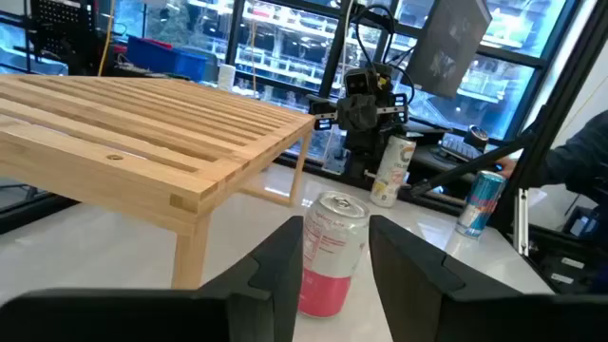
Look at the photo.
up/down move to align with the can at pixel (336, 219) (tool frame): down: 0.072 metres
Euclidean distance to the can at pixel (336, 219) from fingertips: 0.158 metres
